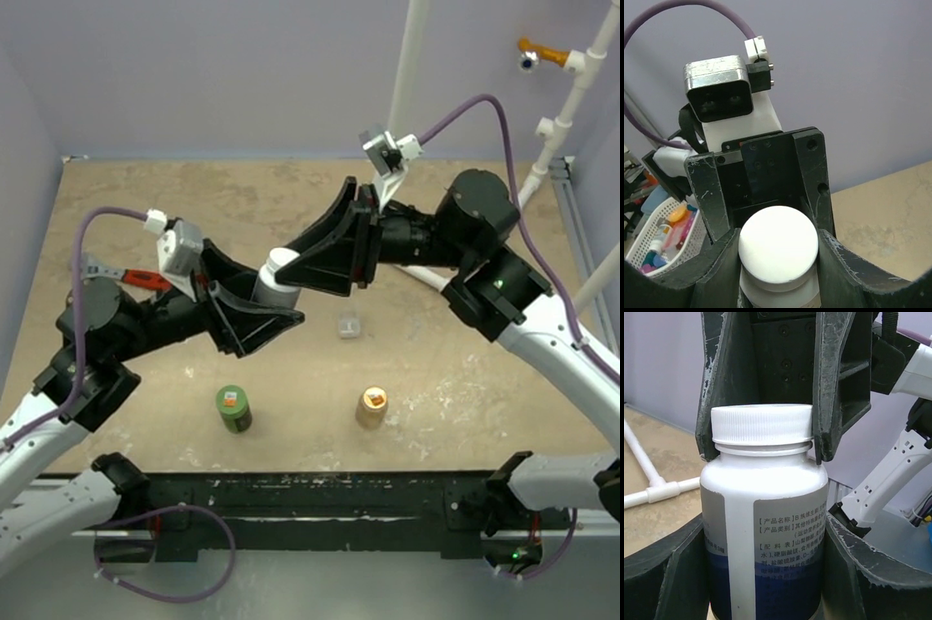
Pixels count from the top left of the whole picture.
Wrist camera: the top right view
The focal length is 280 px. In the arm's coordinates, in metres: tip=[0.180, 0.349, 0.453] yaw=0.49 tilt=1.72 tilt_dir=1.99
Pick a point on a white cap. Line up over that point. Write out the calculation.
White cap: at (778, 244)
Going straight down, the gripper lands at: (780, 226)
Offset right in the picture ≈ 0.000 m
Offset up in the picture ≈ -0.015 m
Picture right, in the arm's axes = (cos(yaw), sin(yaw)) = (cos(0.49), sin(0.49)) = (0.882, 0.471)
Picture up, in the arm's axes = (-sin(yaw), cos(yaw)) = (-0.471, 0.882)
Move = offset right * picture right + offset up * picture up = 0.000 * (0.882, 0.471) + (-0.015) * (-0.471, 0.882) = (0.007, -0.013) m
New position = tip + move = (0.180, 0.349) + (0.007, -0.013) = (0.187, 0.336) m
Length of the move = sqrt(0.007^2 + (-0.013)^2) = 0.015 m
Lined up already (within 0.02 m)? 0.015 < 0.02, so yes
